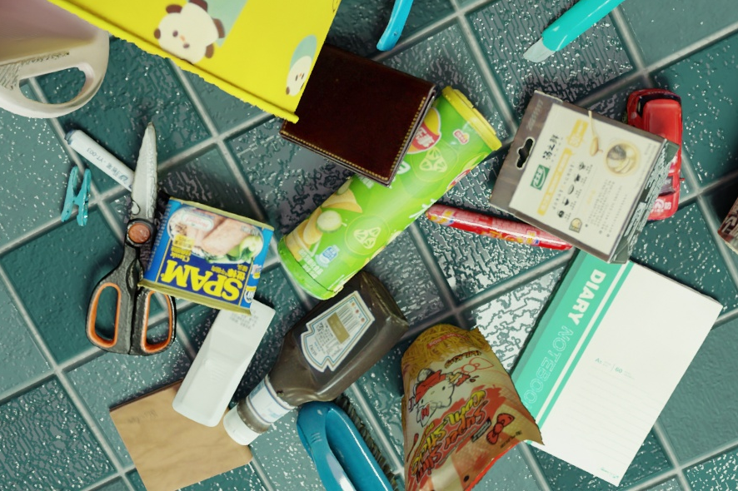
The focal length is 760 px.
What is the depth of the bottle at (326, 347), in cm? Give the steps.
Opposite edges: (228, 435), (391, 295)
Real span across the line of sight ≈ 19.9 cm
Span in pixels = sqrt((391 - 228)^2 + (435 - 295)^2) = 215 px
Depth = focal length * real span / span in pixels = 760 * 19.9 / 215 = 70.3 cm
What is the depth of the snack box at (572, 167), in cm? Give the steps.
Opposite edges: (511, 142), (651, 208)
Real span across the line of sight ≈ 13.6 cm
Span in pixels = sqrt((651 - 511)^2 + (208 - 142)^2) = 155 px
Depth = focal length * real span / span in pixels = 760 * 13.6 / 155 = 66.7 cm
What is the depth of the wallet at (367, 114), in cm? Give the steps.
Opposite edges: (306, 84), (413, 136)
Real span across the line of sight ≈ 10.3 cm
Span in pixels = sqrt((413 - 306)^2 + (136 - 84)^2) = 119 px
Depth = focal length * real span / span in pixels = 760 * 10.3 / 119 = 65.8 cm
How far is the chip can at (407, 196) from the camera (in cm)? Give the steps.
Opposite edges: (293, 281), (479, 111)
Real span across the line of sight ≈ 22.5 cm
Span in pixels = sqrt((479 - 293)^2 + (281 - 111)^2) = 252 px
Depth = focal length * real span / span in pixels = 760 * 22.5 / 252 = 67.9 cm
